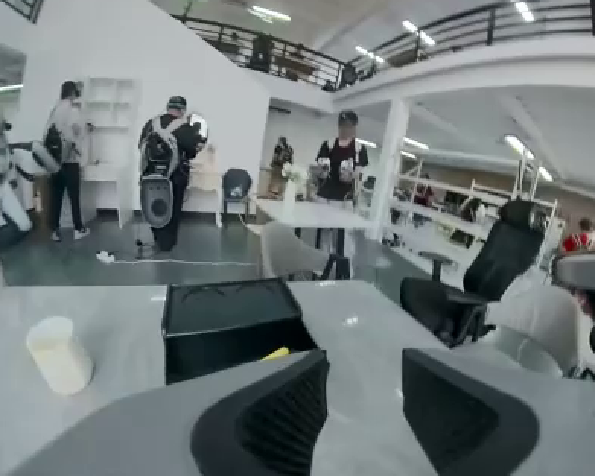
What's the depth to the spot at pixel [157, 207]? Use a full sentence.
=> From where the picture was taken, the spot at pixel [157, 207] is about 2.23 metres away.
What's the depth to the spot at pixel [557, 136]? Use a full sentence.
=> From where the picture was taken, the spot at pixel [557, 136] is about 2.23 metres away.
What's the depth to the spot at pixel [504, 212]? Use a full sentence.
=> From where the picture was taken, the spot at pixel [504, 212] is about 1.03 metres away.
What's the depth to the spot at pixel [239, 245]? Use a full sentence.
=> From where the picture was taken, the spot at pixel [239, 245] is about 3.00 metres away.
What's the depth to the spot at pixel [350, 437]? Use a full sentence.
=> From where the picture was taken, the spot at pixel [350, 437] is about 0.27 metres away.
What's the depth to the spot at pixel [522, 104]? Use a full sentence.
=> From where the picture was taken, the spot at pixel [522, 104] is about 2.03 metres away.
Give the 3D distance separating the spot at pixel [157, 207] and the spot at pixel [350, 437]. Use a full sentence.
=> The spot at pixel [157, 207] and the spot at pixel [350, 437] are 2.51 metres apart.
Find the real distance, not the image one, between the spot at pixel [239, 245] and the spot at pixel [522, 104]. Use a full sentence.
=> The real-world distance between the spot at pixel [239, 245] and the spot at pixel [522, 104] is approximately 4.57 metres.
